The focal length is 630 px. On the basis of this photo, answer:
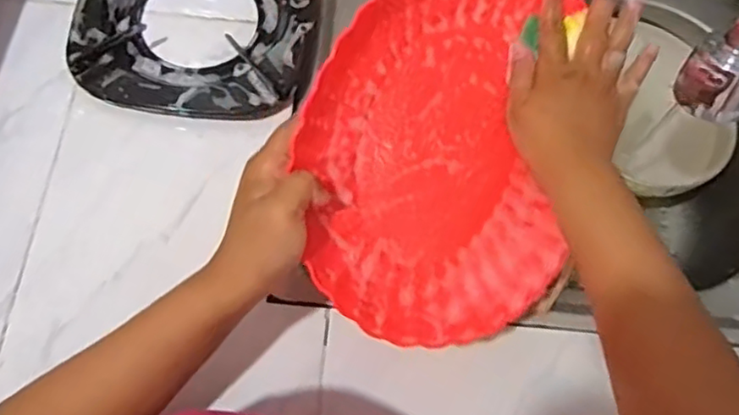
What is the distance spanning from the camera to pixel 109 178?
538mm

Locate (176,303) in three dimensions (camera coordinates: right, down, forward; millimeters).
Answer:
(-119, 59, 389)

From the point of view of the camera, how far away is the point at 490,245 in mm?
471

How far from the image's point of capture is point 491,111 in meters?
0.473

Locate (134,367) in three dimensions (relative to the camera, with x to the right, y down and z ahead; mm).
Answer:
(-143, 97, 384)

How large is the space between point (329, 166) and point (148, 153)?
0.690ft

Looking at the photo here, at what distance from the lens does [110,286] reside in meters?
0.504

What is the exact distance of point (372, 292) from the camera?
42.8 centimetres

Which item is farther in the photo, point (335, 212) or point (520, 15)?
point (520, 15)

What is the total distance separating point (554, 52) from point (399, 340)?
0.234 metres

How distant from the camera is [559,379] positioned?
0.499 meters

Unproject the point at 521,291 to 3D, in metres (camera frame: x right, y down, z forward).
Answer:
(0.109, 0.060, 0.455)

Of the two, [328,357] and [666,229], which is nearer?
[328,357]

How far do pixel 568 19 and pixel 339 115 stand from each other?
18.9cm

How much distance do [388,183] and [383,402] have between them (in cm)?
17.4

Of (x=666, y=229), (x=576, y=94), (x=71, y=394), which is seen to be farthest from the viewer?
(x=666, y=229)

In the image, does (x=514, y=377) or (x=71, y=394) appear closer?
(x=71, y=394)

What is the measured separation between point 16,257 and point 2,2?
249 mm

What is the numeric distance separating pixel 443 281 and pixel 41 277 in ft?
1.052

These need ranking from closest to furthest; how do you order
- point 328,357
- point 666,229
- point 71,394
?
1. point 71,394
2. point 328,357
3. point 666,229

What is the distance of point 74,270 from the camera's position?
50.6cm

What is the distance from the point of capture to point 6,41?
0.574 meters

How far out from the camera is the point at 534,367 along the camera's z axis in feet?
1.647
